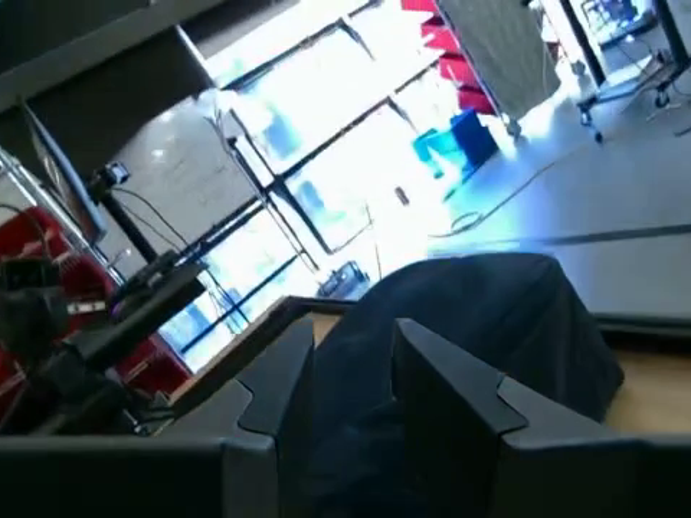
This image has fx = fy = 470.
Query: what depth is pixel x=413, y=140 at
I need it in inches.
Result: around 170.0 inches
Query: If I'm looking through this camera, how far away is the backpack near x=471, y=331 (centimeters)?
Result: around 31.4 centimeters
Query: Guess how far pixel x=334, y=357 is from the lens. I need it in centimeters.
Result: around 45.4 centimeters
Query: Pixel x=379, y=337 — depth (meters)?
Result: around 0.418 meters
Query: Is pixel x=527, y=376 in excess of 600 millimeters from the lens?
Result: no
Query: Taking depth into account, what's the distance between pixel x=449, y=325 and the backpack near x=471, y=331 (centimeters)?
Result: around 2.7 centimeters
